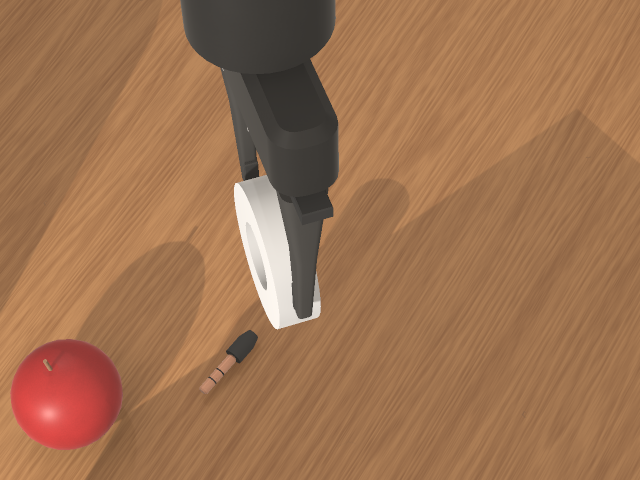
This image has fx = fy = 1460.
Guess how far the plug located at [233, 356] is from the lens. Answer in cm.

Approx. 92.2 centimeters

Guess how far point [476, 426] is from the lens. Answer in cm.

Approx. 87.4 centimeters

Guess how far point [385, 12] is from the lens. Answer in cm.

Approx. 107.7 centimeters

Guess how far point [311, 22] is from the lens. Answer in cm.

Approx. 51.6 centimeters

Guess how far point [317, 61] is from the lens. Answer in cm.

Approx. 106.2 centimeters

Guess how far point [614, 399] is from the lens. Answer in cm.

Approx. 86.8 centimeters

